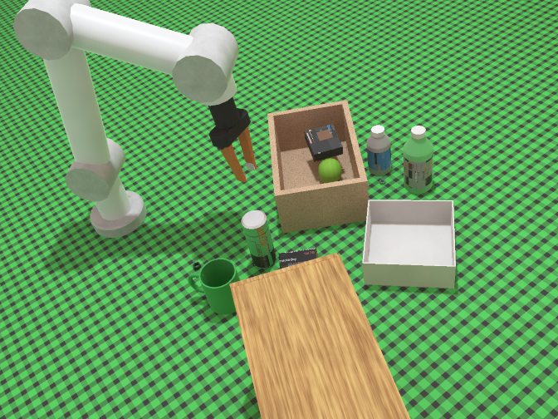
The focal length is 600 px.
Q: Nearer to camera: the can seen at x=259, y=239, or the spot at pixel x=296, y=130?
A: The nearer one is the can seen at x=259, y=239.
Q: What is the depth separation between the spot at pixel x=275, y=410 and the bin seen at x=409, y=244, the farther of the two? A rough figure will do.
A: Roughly 49 centimetres farther from the camera.
Q: Calculate the distance from the can seen at x=259, y=239 to the bin seen at x=409, y=244. A rough figure will do.
A: Straight line: 32 centimetres.
Q: Measure the straight-line distance from the spot at pixel x=75, y=14 to the bottle seen at x=418, y=161. A rough figure will do.
A: Roughly 76 centimetres.
Q: Do you think the spot at pixel x=75, y=14 or the bottle seen at x=418, y=161 is closer to the camera?
A: The spot at pixel x=75, y=14, by the look of it.
Q: Between the spot at pixel x=119, y=51 and the spot at pixel x=303, y=256, how much farther out is the latter? A rough figure will do.
A: 19 centimetres behind.
Q: What's the distance to the spot at pixel x=281, y=25 from the camera position? A rough figure will do.
A: I'd estimate 205 centimetres.
Q: How distant is the spot at pixel x=281, y=25 from the spot at pixel x=296, y=130? A rough figure will do.
A: It comes to 67 centimetres.
